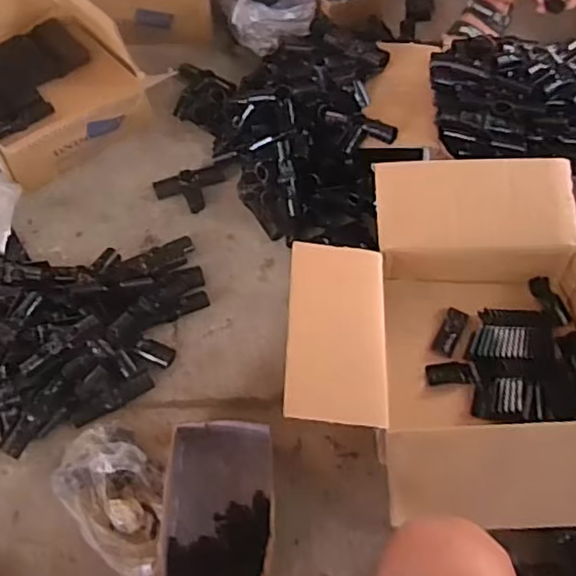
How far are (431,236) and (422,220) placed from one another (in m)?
0.03

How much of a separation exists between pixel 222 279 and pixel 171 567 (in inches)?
16.96

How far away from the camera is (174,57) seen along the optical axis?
128.0cm

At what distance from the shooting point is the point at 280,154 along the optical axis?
1.04 m

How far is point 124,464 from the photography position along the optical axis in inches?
35.01

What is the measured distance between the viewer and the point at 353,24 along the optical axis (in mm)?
1307

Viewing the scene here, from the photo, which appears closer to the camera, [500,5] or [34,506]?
[34,506]

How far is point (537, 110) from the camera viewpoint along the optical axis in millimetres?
983

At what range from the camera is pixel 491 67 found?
99.3 centimetres

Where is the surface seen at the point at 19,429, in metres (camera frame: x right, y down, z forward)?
(-0.384, 0.201, 0.883)

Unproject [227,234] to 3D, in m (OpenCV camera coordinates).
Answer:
(-0.108, -0.096, 1.084)

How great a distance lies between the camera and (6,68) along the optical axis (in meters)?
1.12

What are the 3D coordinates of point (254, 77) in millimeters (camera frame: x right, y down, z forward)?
(-66, -419, 1186)

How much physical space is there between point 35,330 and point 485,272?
71.1cm

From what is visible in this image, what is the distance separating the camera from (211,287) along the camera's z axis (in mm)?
1034

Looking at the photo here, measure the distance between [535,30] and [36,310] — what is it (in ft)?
3.97

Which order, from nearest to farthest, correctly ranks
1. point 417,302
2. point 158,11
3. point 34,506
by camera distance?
point 34,506 < point 417,302 < point 158,11

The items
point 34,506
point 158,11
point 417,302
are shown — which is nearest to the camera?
point 34,506

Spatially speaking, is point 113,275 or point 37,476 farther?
point 113,275

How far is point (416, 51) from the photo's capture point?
1102 mm

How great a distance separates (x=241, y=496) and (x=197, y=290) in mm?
323

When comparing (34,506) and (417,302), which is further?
(417,302)

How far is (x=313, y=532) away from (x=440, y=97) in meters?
0.71
